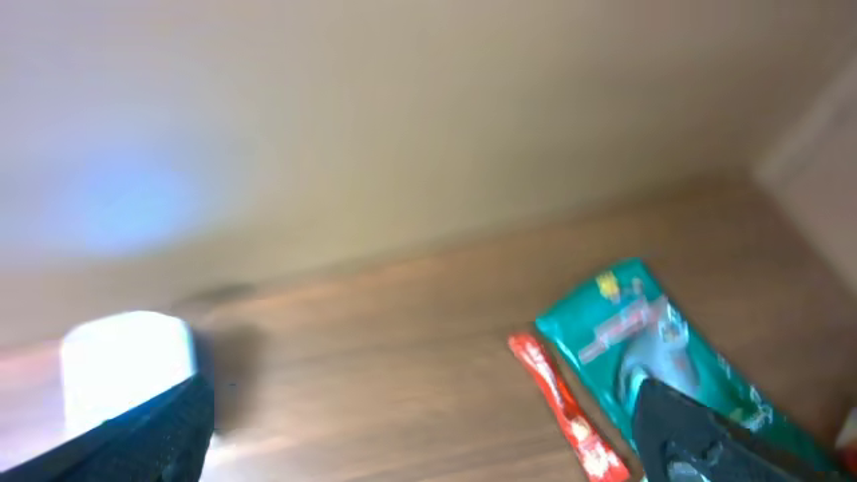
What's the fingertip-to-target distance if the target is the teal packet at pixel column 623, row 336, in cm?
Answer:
approx. 41.6 cm
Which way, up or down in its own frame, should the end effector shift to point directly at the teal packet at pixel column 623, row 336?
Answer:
down
